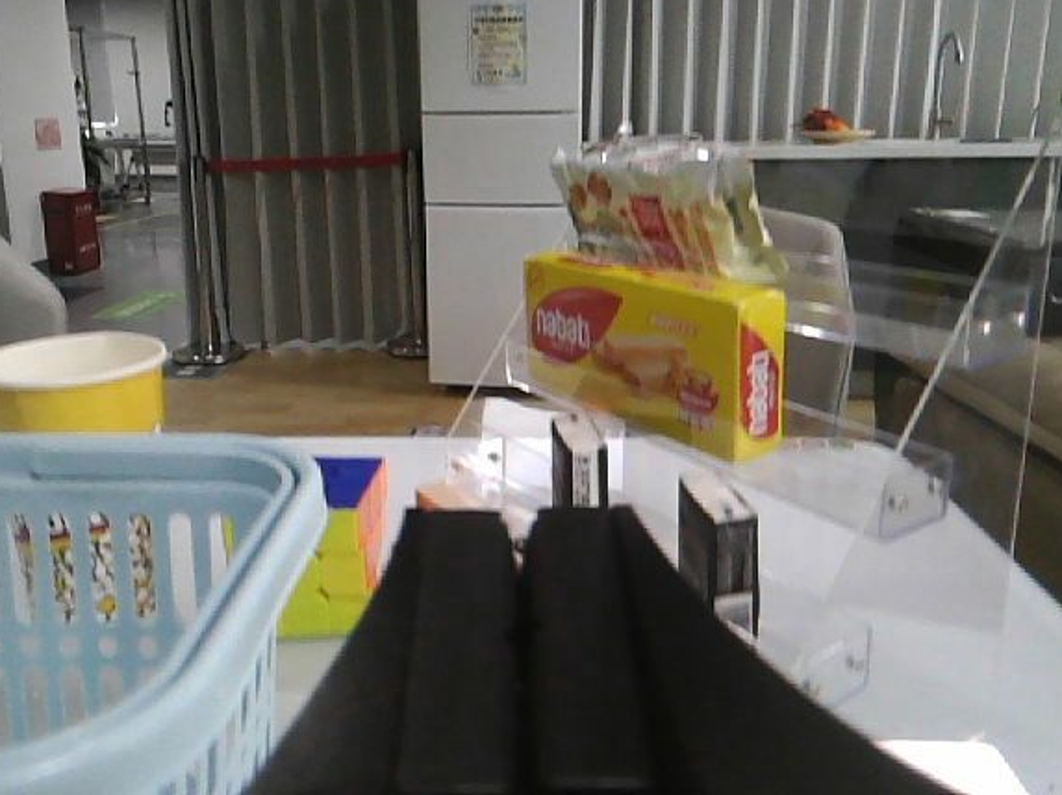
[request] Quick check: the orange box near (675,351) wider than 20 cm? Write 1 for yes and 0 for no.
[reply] 0
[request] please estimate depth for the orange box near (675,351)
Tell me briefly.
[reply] I'd say 51.7 cm.
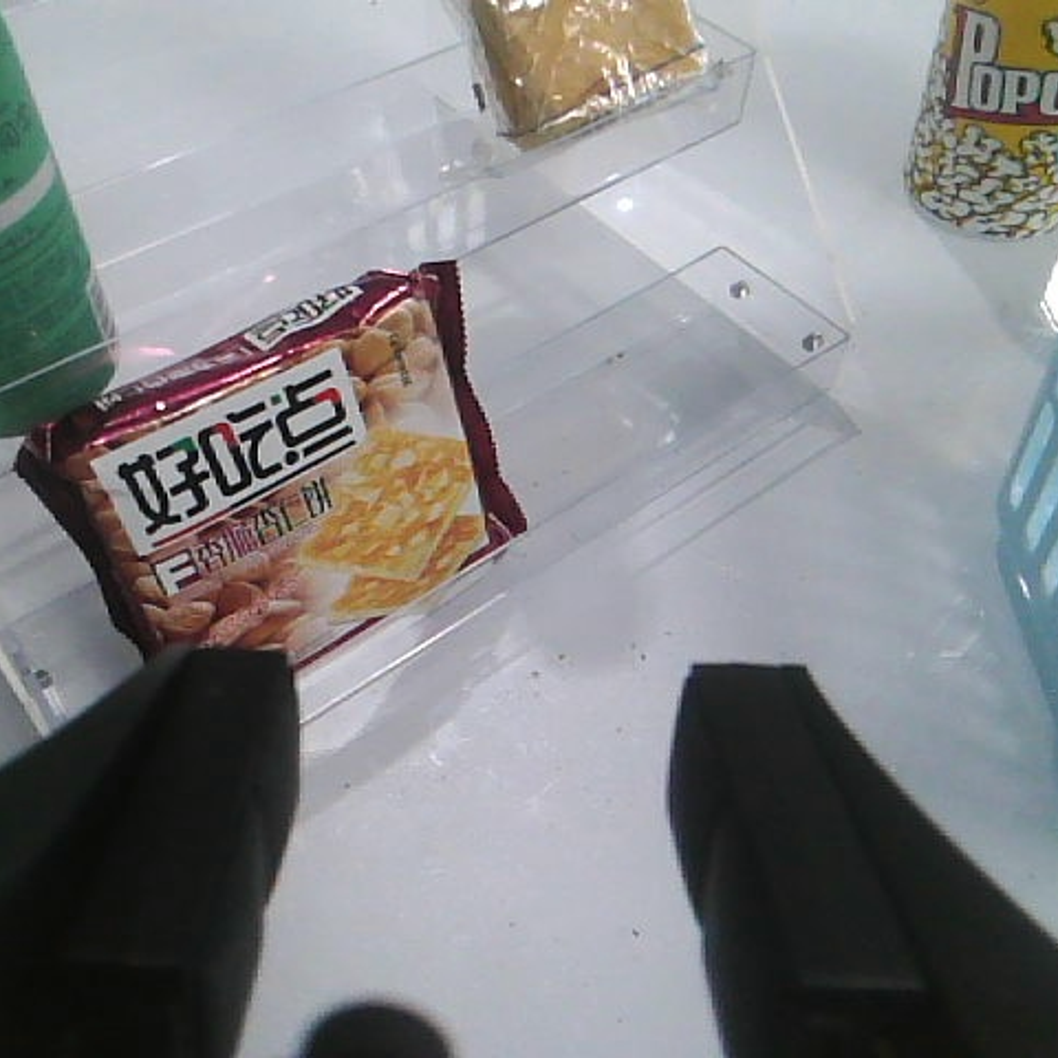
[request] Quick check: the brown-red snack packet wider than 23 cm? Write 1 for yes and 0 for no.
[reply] 0
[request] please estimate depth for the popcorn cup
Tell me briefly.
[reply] I'd say 48.3 cm.
